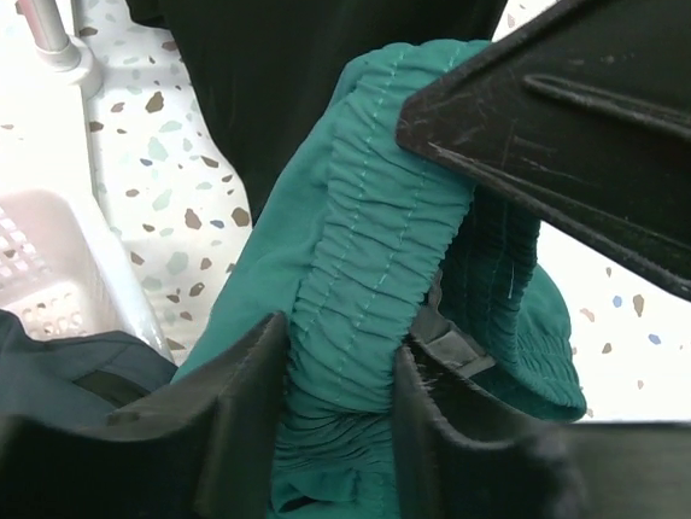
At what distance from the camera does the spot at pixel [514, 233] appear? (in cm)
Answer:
Approximately 15.3cm.
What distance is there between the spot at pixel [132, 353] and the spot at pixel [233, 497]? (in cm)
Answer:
roughly 18.7cm
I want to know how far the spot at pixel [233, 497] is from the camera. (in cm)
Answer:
It's 8.4cm away.
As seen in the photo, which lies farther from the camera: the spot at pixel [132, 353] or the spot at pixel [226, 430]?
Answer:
The spot at pixel [132, 353] sits farther back.
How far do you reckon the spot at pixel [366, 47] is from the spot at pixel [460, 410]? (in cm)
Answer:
They're about 18.8cm apart.
